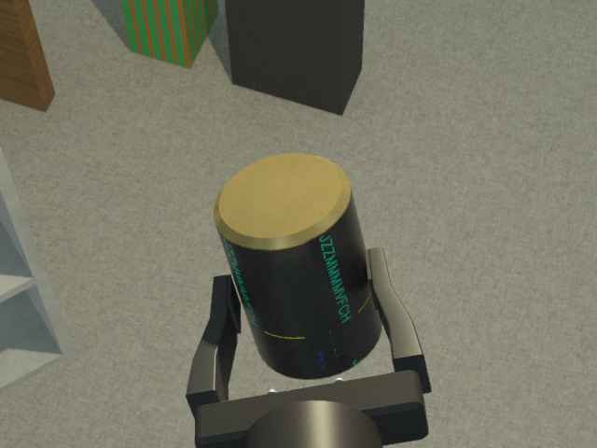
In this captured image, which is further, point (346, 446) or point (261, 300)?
point (261, 300)

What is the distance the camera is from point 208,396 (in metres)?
0.699

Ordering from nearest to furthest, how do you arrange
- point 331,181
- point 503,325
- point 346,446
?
1. point 346,446
2. point 331,181
3. point 503,325

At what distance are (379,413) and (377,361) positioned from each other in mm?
1355

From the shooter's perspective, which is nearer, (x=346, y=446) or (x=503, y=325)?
(x=346, y=446)

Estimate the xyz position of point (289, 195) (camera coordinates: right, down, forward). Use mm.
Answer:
(-5, -15, 730)

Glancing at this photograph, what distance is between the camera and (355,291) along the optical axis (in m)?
0.750

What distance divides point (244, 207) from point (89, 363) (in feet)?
4.381

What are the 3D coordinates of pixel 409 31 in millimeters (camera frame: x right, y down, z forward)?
(183, -319, 2314)

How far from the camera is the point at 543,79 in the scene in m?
2.260

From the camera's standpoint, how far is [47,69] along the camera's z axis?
2191 mm

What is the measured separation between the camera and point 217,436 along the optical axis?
675 mm

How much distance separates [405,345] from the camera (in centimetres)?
69.2

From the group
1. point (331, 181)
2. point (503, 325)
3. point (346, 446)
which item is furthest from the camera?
point (503, 325)

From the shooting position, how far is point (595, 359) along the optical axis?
2.012 meters

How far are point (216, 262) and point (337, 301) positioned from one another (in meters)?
1.366

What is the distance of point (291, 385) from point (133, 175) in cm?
43.3

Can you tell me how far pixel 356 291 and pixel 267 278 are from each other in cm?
5.4

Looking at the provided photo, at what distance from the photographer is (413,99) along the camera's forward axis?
2245 millimetres

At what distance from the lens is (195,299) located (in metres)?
2.070

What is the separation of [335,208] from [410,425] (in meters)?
0.119

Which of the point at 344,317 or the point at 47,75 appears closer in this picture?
the point at 344,317

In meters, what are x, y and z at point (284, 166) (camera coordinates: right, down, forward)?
(-0.007, -0.031, 0.748)
